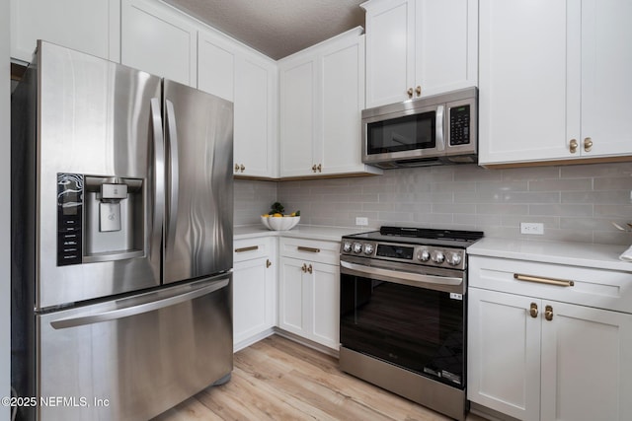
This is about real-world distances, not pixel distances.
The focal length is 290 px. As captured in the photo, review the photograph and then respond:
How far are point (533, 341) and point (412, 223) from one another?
3.66ft

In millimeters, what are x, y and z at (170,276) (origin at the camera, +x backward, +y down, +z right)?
(-1549, 349, -769)

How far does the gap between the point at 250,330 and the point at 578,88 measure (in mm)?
2556

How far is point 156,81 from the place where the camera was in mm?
1477

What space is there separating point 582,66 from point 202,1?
2.32m

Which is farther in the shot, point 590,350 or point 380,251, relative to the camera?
point 380,251

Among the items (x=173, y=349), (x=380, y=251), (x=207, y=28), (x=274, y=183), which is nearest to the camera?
(x=173, y=349)

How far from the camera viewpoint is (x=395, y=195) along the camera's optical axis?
2.45 metres

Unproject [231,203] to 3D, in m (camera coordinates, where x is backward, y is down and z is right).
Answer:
(-1.87, -0.04, -0.54)

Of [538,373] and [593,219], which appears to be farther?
[593,219]

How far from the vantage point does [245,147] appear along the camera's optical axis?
2.50 meters

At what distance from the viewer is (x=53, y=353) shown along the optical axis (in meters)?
1.19

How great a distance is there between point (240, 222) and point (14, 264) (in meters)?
1.66

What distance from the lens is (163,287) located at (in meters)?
1.54

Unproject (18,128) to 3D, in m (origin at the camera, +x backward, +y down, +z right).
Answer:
(-1.42, -0.40, -1.44)

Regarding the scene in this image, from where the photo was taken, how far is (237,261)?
2.20 metres

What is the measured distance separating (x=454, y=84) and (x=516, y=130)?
0.46 metres

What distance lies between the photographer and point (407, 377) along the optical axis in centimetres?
175

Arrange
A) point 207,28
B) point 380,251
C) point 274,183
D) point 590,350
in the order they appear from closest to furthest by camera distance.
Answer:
point 590,350, point 380,251, point 207,28, point 274,183

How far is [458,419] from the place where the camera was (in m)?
1.59

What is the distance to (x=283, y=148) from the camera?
2752 mm

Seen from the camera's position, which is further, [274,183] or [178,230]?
[274,183]

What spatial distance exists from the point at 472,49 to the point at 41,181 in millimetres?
2251
